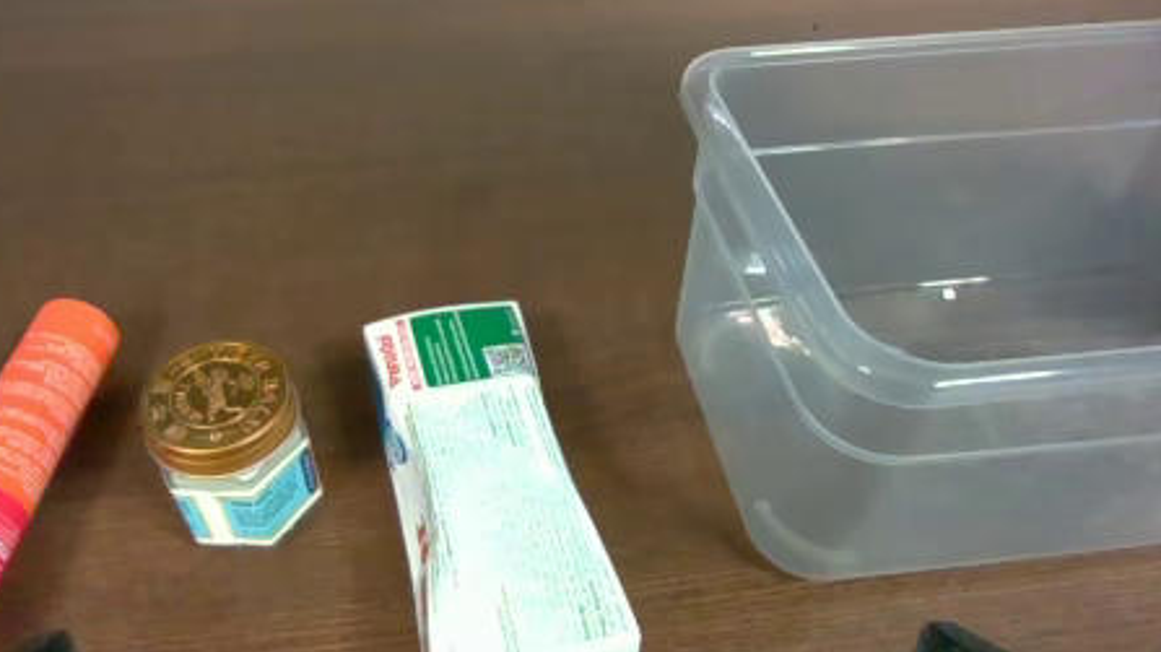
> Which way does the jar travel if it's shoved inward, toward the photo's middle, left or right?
right
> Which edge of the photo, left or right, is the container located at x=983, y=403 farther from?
left
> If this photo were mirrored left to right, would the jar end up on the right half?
yes
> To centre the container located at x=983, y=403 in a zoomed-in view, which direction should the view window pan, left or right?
right
